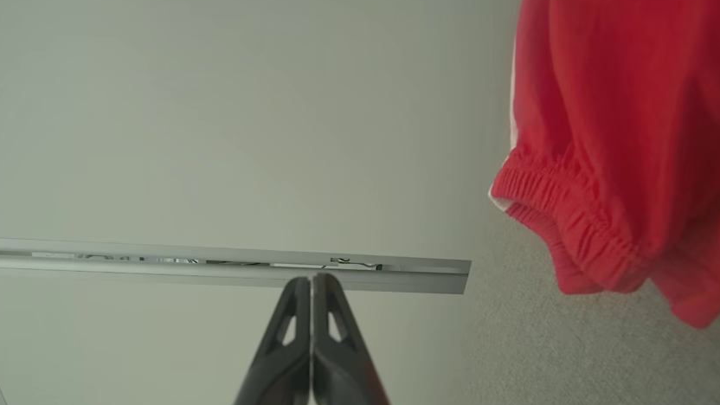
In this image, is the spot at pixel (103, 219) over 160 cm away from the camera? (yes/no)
no
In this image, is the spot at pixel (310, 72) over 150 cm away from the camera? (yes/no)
no
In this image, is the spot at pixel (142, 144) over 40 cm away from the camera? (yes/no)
yes
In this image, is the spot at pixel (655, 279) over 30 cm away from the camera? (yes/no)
no
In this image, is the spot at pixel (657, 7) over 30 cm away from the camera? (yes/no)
no
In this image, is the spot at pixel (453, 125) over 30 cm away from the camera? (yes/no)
yes
